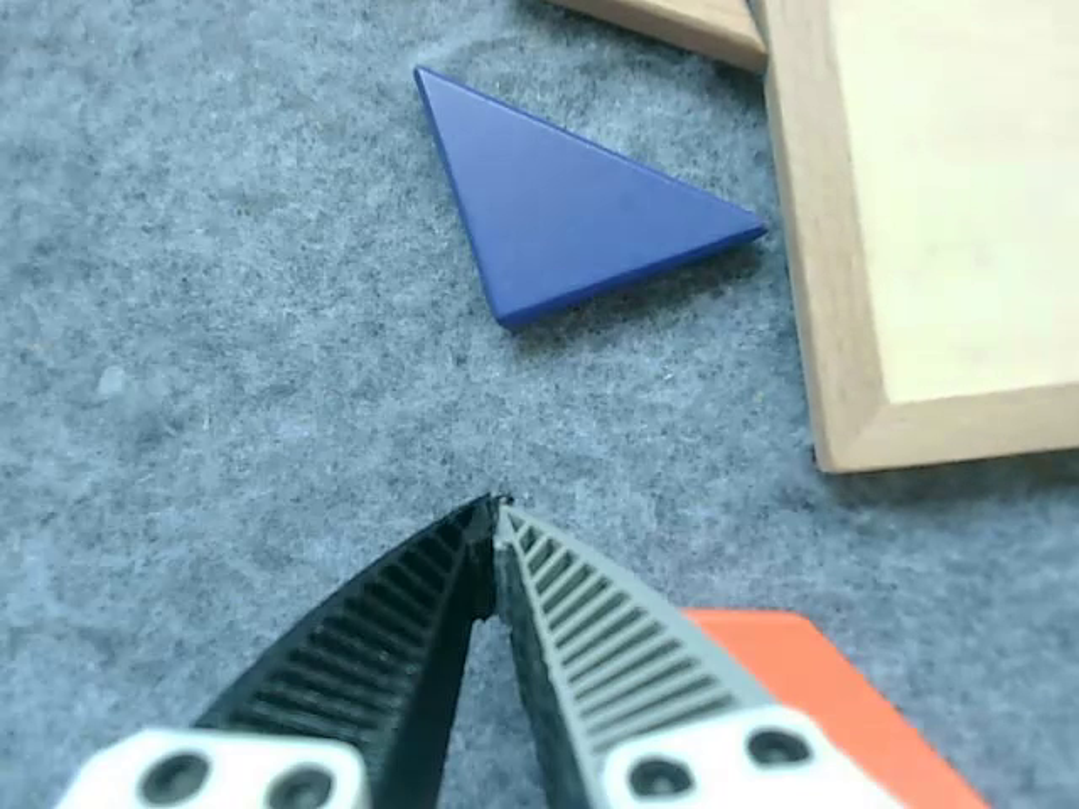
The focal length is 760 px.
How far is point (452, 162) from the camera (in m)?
0.127
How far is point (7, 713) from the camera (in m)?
0.141
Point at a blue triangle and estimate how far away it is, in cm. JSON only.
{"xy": [574, 209], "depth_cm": 12.4}
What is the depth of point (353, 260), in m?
0.138
